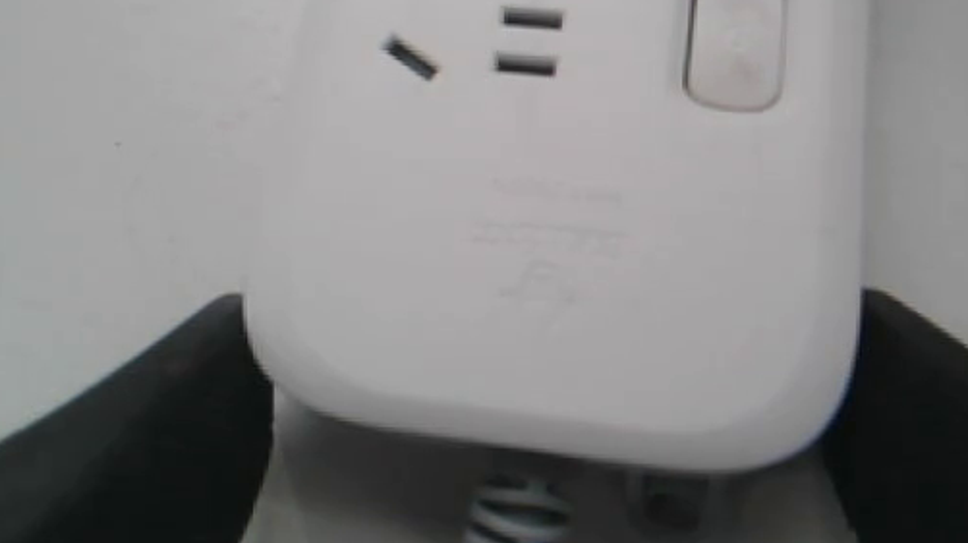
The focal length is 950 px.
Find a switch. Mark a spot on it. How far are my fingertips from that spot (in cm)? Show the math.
Where the fingertips would meet: at (556, 400), depth ≈ 12.0 cm
Switch: at (733, 74), depth ≈ 10.5 cm
Ahead = object depth - fingertip depth = 10.5 - 12.0 = -1.5 cm
Right of the fingertips ≈ 1.9 cm
Down from the fingertips ≈ -4.0 cm
Total distance = sqrt(ahead^2 + right^2 + down^2) = sqrt((-1.5)^2 + 1.9^2 + (-4.0)^2) = 4.7 cm
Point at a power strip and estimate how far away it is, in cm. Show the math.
Pixel: (561, 227)
Opposite edges: (293, 82), (863, 101)
Size in pixels = sqrt((863 - 293)^2 + (101 - 82)^2) = 570 px
True size ≈ 6.4 cm
Depth = focal length * true size / size in pixels = 950 * 6.4 / 570 = 10.7 cm
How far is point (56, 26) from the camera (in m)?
0.153
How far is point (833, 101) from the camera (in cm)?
10.4
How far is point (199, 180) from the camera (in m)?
0.143
